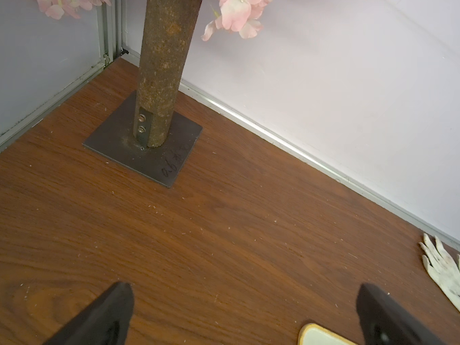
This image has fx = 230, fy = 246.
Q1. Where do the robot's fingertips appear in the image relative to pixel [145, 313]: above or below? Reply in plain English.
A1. The robot's fingertips appear above pixel [145, 313] in the image.

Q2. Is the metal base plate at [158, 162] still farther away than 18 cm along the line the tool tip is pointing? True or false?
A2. true

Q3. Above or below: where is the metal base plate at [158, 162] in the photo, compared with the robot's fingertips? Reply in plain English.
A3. The metal base plate at [158, 162] appears above the robot's fingertips in the photo.

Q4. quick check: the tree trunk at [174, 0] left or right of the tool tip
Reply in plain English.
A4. Compared with the jaws, the tree trunk at [174, 0] is off to the left.

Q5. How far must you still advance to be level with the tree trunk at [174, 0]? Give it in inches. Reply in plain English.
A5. The forward offset of the tree trunk at [174, 0] from the gripper's fingertips along the gripper's pointing direction is 7.5 in.

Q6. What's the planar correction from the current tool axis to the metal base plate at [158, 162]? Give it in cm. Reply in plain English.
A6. The alignment correction needed for the metal base plate at [158, 162] in the tool frame is 14.1 cm to the left and 9.2 cm down.

